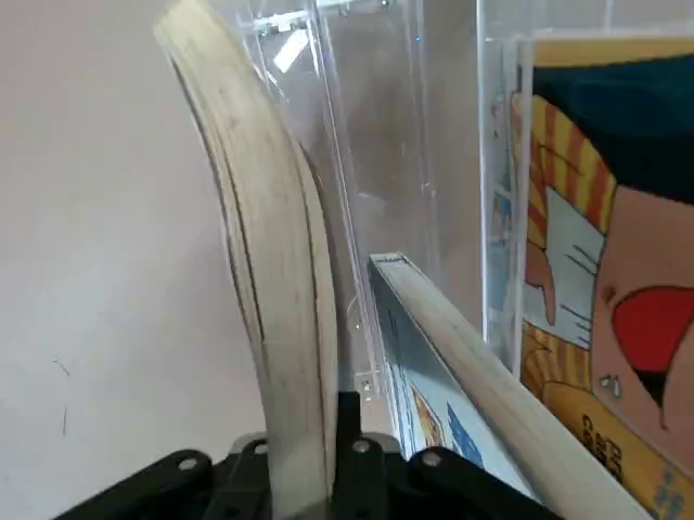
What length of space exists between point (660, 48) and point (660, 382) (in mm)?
70

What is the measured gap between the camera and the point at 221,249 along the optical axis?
1.144ft

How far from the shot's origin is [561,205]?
116 mm

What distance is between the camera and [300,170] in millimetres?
95

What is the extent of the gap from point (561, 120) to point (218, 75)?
84 millimetres

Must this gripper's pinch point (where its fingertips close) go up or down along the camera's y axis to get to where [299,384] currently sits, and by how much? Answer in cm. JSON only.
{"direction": "up", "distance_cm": 2.6}

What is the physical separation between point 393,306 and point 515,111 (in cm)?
12.5

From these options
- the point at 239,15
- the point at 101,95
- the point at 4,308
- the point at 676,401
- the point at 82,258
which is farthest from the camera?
the point at 4,308

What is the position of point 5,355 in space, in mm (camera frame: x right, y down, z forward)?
(-329, 90, 400)

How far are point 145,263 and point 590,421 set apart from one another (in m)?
0.339

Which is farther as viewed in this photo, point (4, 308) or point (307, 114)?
point (4, 308)

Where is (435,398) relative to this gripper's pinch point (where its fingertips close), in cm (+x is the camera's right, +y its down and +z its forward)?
(4.8, 0.8, 3.7)

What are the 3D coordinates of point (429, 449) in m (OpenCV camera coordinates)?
(0.021, 0.047, 0.106)

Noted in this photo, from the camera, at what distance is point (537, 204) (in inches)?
4.98

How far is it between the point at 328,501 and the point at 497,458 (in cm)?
6.5

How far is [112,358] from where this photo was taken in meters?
0.402

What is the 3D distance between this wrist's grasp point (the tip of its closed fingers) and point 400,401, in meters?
0.134

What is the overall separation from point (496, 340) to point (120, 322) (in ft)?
1.122

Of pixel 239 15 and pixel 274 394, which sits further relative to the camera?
pixel 239 15

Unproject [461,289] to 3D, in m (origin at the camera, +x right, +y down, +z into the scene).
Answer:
(0.097, 0.024, 0.362)

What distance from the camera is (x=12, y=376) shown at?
41.2 cm

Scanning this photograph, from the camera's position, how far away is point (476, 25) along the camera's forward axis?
0.271m

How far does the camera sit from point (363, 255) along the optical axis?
34.7 cm

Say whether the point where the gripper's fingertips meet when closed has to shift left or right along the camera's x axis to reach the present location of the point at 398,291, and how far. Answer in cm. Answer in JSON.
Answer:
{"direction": "right", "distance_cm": 3.4}

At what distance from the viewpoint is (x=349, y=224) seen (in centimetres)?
33.6

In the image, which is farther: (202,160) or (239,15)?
(202,160)

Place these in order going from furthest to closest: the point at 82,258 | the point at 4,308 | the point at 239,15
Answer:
1. the point at 4,308
2. the point at 82,258
3. the point at 239,15
